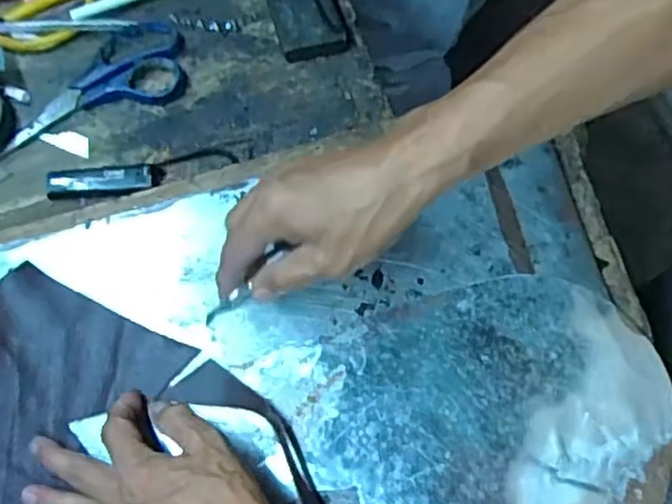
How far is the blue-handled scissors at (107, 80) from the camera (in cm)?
54.7
